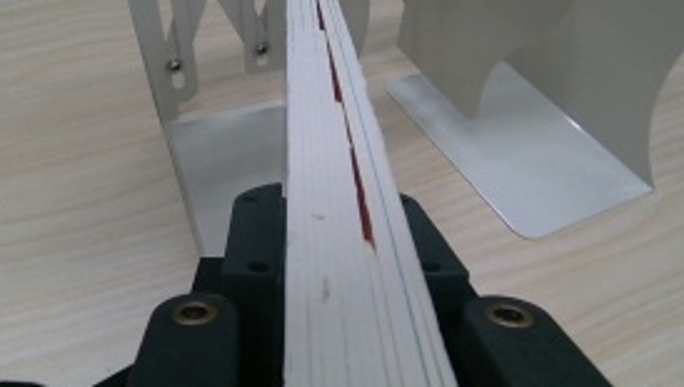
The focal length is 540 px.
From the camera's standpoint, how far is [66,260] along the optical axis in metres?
0.24

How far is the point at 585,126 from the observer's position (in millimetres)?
329

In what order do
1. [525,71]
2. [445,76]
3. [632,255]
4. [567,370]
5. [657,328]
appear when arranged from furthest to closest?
1. [525,71]
2. [445,76]
3. [632,255]
4. [657,328]
5. [567,370]

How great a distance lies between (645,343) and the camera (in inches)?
9.62

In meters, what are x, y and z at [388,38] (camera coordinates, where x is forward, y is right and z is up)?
(0.383, 0.030, 0.107)

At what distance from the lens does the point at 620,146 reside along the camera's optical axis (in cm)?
31.4

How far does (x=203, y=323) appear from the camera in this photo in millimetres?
71

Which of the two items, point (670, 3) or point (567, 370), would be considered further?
point (670, 3)

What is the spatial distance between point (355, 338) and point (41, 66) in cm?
35.2

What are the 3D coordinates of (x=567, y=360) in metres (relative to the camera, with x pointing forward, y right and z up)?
(0.068, 0.027, -0.020)

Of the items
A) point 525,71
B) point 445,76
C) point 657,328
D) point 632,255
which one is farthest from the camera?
point 525,71

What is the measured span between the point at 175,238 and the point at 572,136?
0.754 feet

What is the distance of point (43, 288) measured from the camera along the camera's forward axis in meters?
0.23

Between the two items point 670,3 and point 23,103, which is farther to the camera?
point 23,103

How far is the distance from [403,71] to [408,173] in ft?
0.30

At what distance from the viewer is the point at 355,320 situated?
0.230 ft

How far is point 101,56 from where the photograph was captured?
1.145 feet

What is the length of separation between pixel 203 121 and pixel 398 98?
0.12 meters

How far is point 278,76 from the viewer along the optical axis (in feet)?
1.14

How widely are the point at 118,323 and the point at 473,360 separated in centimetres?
19.5

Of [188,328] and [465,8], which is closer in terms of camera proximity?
[188,328]

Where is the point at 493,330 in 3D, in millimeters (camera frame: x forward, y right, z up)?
(73, 19, -18)

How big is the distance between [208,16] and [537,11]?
0.788 ft
